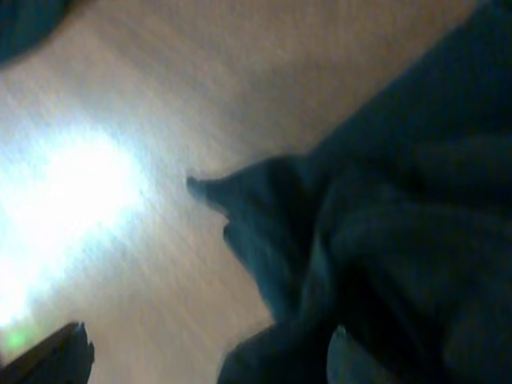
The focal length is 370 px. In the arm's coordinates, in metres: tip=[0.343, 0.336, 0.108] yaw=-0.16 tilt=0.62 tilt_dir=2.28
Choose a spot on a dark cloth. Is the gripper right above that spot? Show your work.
Dark cloth: at (23, 21)
Where the gripper would land: (315, 264)
Gap right in the picture ≈ -0.217 m
Gap up in the picture ≈ 0.167 m
Picture right, in the arm's axes = (cos(yaw), sin(yaw)) = (cos(-0.16), sin(-0.16)) = (0.987, -0.159)
Picture up, in the arm's axes = (-sin(yaw), cos(yaw)) = (0.159, 0.987)
Move = gap right × picture right + gap up × picture up = -0.217 × (0.987, -0.159) + 0.167 × (0.159, 0.987) = (-0.188, 0.199) m
Target = tip + move = (0.343, 0.336) + (-0.188, 0.199) = (0.155, 0.535) m
Distance to move = √((-0.188)² + 0.199²) = 0.274 m
Lined up (within 0.02 m)? 0.274 ≥ 0.02, so no
